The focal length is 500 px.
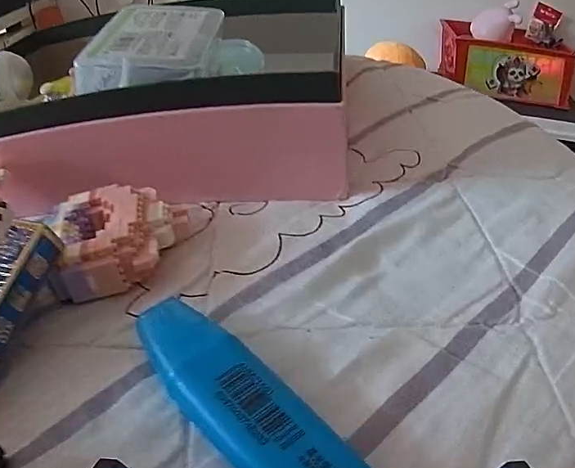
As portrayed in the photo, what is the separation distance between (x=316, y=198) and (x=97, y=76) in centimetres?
11.4

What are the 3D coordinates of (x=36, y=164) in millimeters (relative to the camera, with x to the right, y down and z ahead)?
(-121, -38, 223)

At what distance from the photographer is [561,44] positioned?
1.16 m

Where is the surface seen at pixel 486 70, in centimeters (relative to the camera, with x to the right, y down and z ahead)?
(47.6, -42.1, 113.4)

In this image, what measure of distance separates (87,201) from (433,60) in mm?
1329

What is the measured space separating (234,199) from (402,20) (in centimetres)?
125.3

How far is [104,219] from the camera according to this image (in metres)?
0.20

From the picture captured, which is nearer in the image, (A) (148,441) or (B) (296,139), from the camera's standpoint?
(A) (148,441)

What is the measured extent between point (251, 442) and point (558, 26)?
1.50 m

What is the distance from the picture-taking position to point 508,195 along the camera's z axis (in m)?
0.22

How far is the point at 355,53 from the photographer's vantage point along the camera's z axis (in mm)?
1357

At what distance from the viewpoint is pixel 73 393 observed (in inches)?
5.74

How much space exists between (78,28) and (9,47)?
0.07 meters

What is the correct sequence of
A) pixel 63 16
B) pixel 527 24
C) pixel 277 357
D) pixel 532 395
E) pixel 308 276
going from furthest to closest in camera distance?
pixel 63 16 → pixel 527 24 → pixel 308 276 → pixel 277 357 → pixel 532 395

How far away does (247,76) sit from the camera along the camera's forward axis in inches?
7.81

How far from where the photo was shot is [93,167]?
0.22 meters

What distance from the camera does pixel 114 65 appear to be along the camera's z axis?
0.21 meters

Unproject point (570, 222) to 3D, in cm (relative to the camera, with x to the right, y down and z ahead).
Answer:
(12.4, -1.0, 19.8)

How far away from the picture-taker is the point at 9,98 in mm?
279

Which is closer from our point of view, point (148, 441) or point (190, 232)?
point (148, 441)

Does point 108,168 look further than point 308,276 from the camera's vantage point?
Yes

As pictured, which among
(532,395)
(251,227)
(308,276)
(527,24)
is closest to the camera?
(532,395)

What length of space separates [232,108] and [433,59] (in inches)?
50.95
